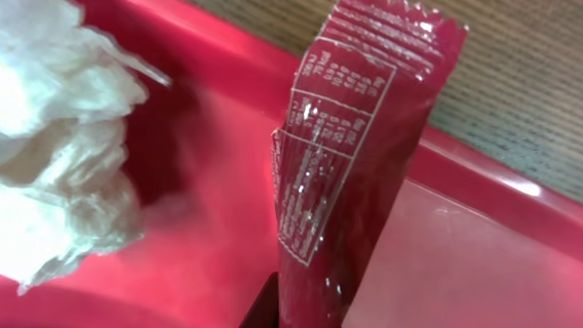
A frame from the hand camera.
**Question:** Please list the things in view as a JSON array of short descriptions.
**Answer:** ["dark red wrapper with white print", "crumpled white translucent material", "glossy red tray-like surface", "wood-grained surface"]

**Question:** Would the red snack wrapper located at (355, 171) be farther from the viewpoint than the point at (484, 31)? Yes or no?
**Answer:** No

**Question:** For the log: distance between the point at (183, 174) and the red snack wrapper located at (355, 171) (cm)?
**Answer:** 5.4 cm

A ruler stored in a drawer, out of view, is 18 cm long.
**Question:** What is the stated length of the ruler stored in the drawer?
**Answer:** 18 cm

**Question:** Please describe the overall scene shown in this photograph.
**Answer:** A dark red wrapper with white printed text is seen close up, above a glossy red tray-like surface with a raised rim. A crumpled white, translucent material lies at the left, and a wood-grained surface is visible beyond the rim.

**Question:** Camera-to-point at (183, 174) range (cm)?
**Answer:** 9.8 cm

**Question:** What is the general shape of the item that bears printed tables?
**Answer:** Long and narrow

